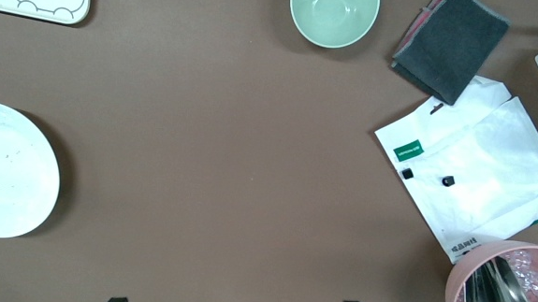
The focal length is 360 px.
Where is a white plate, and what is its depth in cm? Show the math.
Pixel: (9, 166)
Opposite edges: (10, 108), (10, 237)
Span in pixels = 237 − 108 = 129 px
Actual span ≈ 21.0 cm
Depth = focal length × actual span / span in pixels = 360 × 21.0 / 129 = 58.6 cm
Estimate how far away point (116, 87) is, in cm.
57.0
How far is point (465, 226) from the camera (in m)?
0.59
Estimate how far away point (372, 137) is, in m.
0.57
